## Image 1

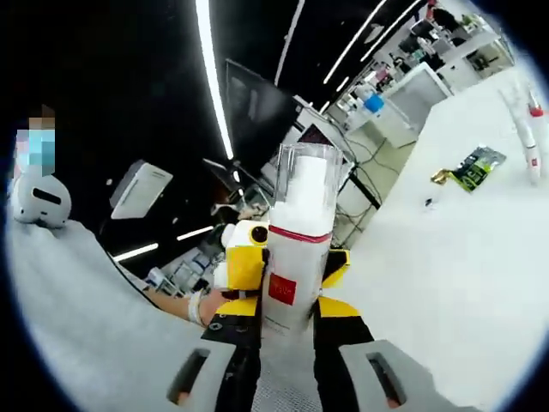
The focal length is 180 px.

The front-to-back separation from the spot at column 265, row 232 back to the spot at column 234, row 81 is 33.8 cm.
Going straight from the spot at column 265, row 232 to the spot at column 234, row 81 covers 66.7 cm.
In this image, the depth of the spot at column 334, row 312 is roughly 8.4 cm.
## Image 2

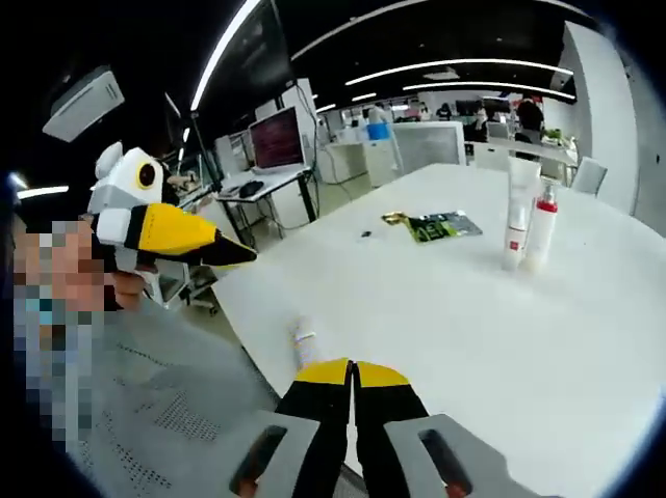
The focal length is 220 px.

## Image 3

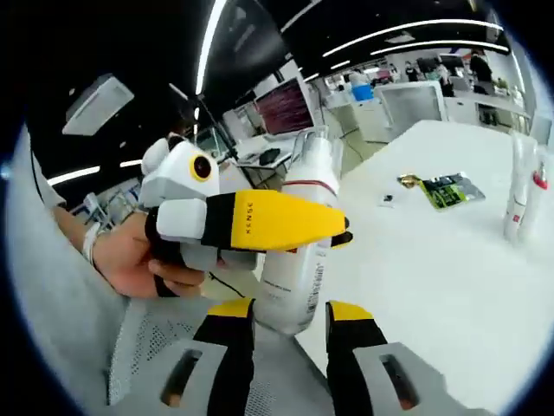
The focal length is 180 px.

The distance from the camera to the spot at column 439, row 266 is 20.9 cm.
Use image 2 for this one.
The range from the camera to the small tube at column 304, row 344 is 28.2 cm.
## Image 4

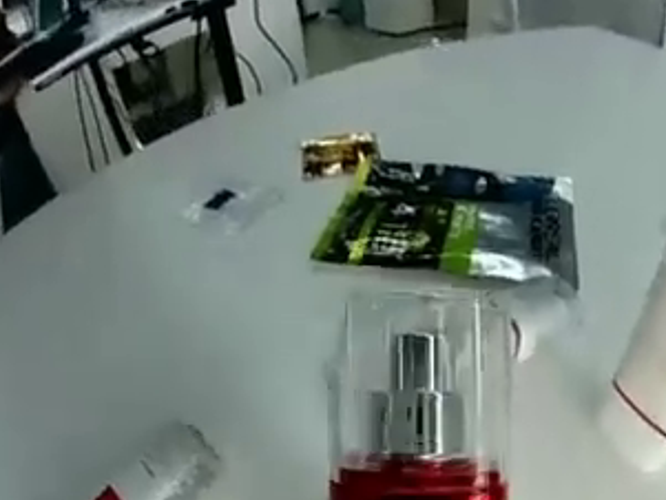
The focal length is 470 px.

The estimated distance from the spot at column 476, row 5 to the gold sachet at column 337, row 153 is 266.7 cm.
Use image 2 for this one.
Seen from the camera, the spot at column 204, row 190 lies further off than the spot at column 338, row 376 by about 106.6 cm.
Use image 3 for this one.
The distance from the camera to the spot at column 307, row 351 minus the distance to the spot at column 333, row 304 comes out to 11.0 cm.
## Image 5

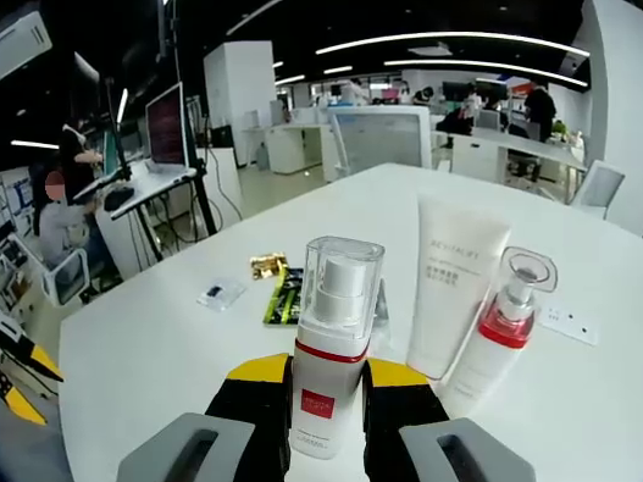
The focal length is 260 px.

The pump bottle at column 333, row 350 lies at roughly 9.0 cm from the camera.
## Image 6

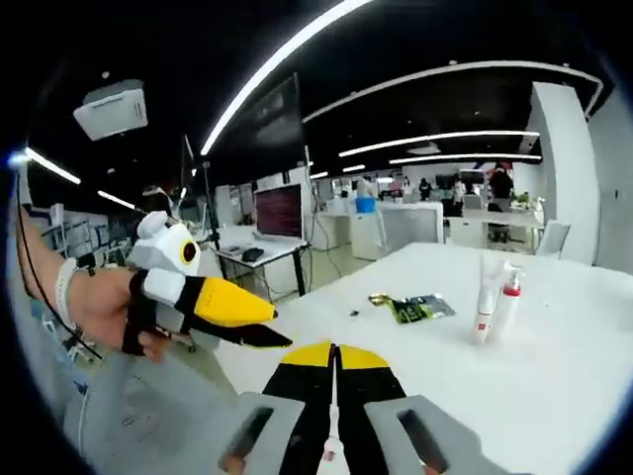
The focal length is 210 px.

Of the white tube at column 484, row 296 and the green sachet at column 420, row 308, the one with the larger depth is the green sachet.
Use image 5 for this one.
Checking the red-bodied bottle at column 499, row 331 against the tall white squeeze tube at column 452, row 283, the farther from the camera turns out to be the tall white squeeze tube.
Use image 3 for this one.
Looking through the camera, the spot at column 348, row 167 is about 230.2 cm away.
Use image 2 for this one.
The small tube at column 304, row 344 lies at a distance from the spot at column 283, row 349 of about 3.2 cm.
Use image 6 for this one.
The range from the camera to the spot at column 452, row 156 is 485.4 cm.
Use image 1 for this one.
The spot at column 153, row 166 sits 194.4 cm from the camera.
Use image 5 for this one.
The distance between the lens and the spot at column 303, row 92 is 504.7 cm.
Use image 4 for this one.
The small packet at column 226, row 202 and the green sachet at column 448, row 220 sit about 16.9 cm from each other.
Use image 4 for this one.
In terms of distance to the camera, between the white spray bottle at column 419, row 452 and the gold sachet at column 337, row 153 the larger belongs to the gold sachet.
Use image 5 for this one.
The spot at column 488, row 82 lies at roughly 311.8 cm from the camera.
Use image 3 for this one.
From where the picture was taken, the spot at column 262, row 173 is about 304.0 cm away.
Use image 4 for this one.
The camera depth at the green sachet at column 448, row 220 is 29.4 cm.
